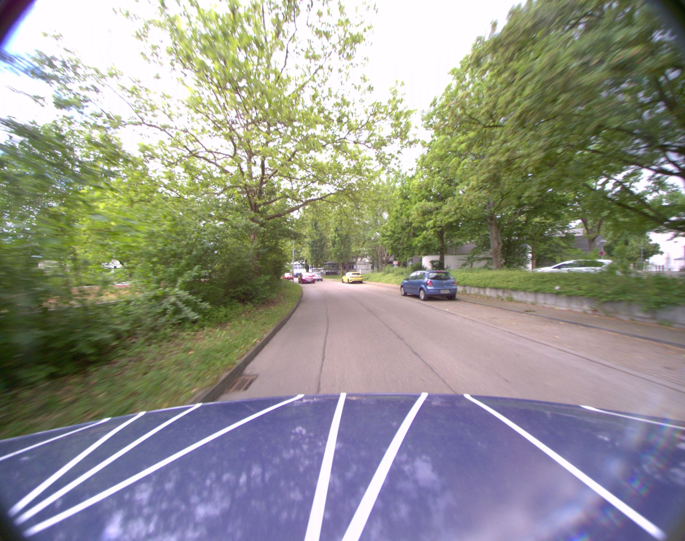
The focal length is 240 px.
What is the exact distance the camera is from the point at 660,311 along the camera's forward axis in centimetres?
551

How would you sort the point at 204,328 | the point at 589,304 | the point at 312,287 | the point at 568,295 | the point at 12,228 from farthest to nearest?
1. the point at 312,287
2. the point at 568,295
3. the point at 589,304
4. the point at 204,328
5. the point at 12,228

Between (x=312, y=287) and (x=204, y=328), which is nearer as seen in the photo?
(x=204, y=328)

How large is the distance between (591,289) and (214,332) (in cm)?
1100

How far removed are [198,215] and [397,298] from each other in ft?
36.1

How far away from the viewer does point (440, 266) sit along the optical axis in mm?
24800

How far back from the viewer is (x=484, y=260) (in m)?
20.6

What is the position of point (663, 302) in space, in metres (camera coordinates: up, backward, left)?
(-0.70, -5.72, -7.60)

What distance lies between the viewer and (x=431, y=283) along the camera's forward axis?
11.1 meters

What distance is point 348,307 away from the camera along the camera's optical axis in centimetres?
1174

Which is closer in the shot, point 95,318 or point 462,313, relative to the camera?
point 95,318

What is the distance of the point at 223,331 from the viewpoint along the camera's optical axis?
6.41 metres

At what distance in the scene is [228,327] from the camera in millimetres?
6824

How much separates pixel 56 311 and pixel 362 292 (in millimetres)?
16890

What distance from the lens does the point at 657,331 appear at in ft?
18.2

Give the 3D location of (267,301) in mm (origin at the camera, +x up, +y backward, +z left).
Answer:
(-1363, -11707, 3729)

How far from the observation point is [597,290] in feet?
23.5

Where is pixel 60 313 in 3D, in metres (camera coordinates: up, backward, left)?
(-0.56, -3.29, 3.88)

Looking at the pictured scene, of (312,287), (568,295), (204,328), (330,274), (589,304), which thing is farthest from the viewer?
(330,274)

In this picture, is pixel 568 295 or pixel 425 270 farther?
pixel 425 270

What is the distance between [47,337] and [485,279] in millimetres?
14754

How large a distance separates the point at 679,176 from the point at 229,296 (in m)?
15.1

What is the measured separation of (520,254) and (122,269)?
23.5 m
